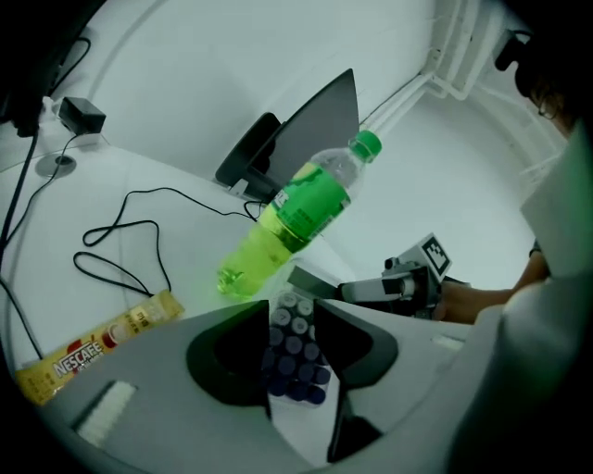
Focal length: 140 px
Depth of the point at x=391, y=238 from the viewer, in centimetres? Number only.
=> 98.6
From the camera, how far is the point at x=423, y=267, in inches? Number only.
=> 5.9
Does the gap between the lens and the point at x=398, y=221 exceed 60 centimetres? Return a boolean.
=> true
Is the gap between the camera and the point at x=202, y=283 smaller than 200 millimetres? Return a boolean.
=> true
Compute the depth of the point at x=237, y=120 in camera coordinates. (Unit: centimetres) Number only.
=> 34.1
